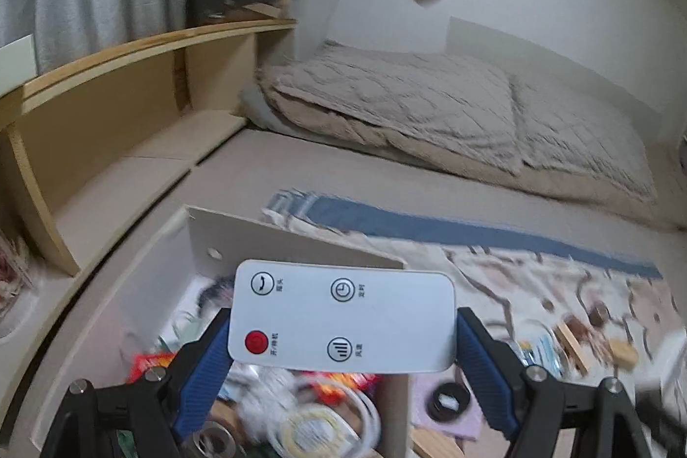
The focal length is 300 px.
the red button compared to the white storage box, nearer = The red button
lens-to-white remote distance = 4 inches
